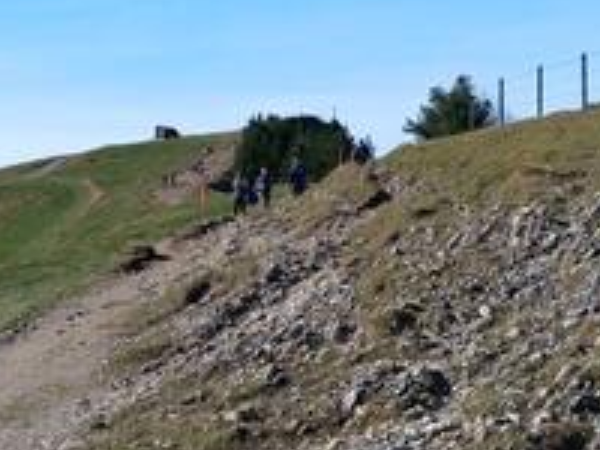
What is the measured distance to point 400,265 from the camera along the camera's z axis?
2506 centimetres

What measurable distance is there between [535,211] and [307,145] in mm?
31947

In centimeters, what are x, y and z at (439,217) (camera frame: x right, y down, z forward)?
(246, -13, 2727)

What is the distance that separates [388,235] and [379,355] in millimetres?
6914

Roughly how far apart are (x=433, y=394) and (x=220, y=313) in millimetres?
10063

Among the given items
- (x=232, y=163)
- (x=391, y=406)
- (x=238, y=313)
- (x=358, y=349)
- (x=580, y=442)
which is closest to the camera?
(x=580, y=442)

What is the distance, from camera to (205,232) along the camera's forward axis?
149 feet

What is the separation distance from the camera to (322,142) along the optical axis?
56.2m

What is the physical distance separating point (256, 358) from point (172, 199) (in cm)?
4482

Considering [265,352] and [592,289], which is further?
[265,352]

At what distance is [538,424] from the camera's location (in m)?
14.9

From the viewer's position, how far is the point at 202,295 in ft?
103

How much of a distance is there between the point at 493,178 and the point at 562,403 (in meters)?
13.8

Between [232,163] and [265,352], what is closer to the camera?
[265,352]

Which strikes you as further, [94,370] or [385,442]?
[94,370]

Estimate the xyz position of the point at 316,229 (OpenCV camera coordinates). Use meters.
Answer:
(0.34, 0.10, 32.83)

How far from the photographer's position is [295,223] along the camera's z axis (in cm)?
3521

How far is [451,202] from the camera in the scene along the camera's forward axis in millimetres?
27895

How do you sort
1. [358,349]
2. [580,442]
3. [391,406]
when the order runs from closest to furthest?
1. [580,442]
2. [391,406]
3. [358,349]

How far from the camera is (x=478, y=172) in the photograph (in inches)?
1194

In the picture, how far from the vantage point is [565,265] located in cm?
2172

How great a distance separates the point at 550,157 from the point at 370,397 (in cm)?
1168

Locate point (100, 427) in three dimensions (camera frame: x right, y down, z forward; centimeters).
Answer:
(-298, 302, 2267)
